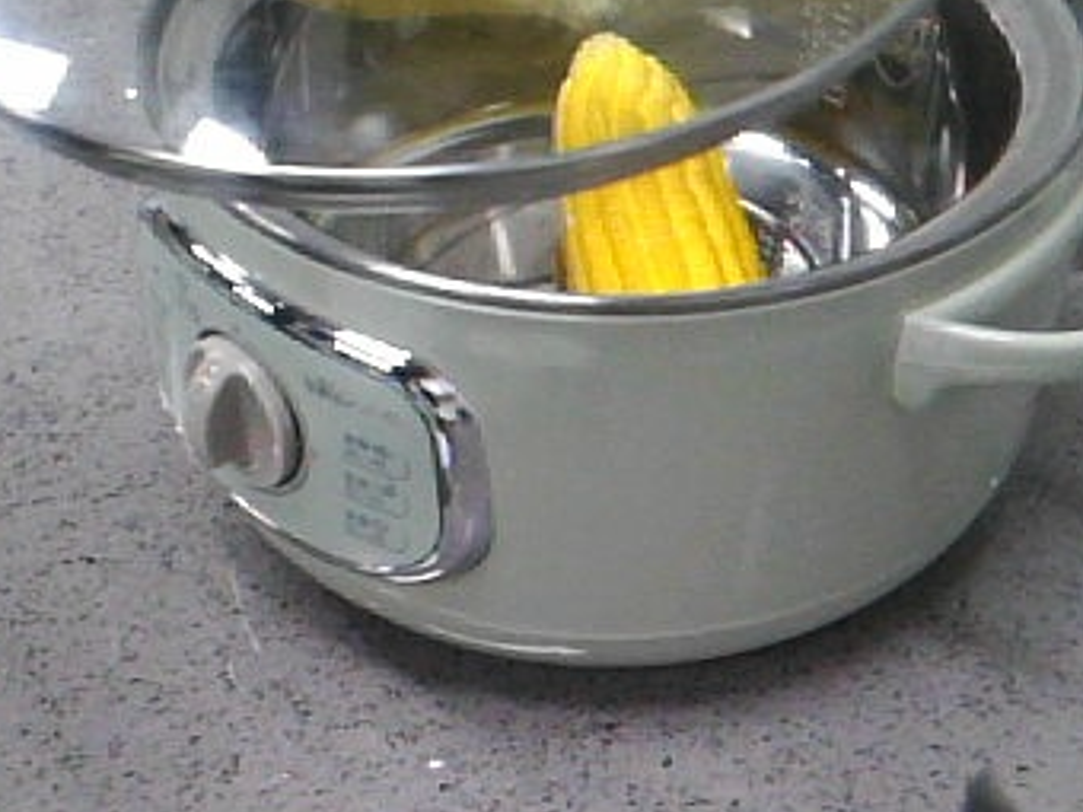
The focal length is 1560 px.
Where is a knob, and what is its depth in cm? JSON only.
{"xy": [243, 428], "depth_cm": 37.4}
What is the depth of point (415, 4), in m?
0.474
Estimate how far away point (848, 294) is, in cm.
32.1
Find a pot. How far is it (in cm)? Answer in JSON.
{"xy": [517, 466], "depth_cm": 34.6}
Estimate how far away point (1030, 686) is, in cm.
41.6
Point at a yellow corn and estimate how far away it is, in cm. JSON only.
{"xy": [660, 234], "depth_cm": 40.2}
